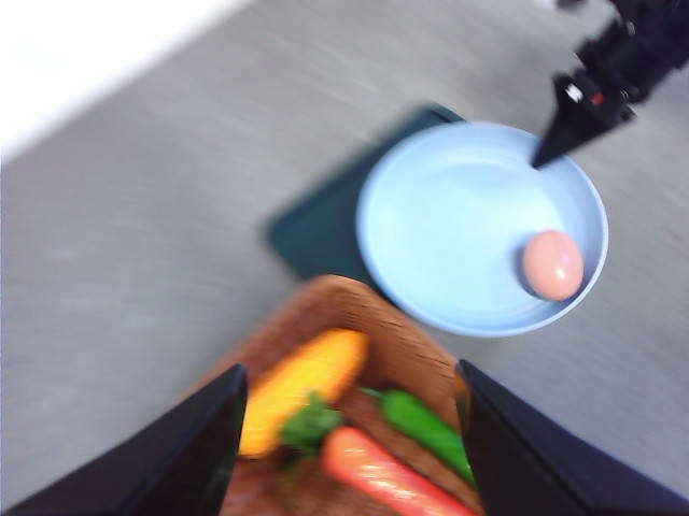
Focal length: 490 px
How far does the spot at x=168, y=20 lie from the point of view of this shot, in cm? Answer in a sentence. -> In camera coordinates, the spot at x=168, y=20 has a depth of 71.9 centimetres.
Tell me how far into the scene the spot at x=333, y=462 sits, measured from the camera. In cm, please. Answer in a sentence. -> Relative to the camera, the spot at x=333, y=462 sits at a depth of 36.8 centimetres.
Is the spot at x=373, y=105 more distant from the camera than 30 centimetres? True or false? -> true
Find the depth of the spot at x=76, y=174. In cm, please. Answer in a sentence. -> The camera is separated from the spot at x=76, y=174 by 61.8 centimetres.
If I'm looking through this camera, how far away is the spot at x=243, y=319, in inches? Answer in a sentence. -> The z-distance from the camera to the spot at x=243, y=319 is 19.2 inches.
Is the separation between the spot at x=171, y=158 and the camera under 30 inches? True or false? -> true
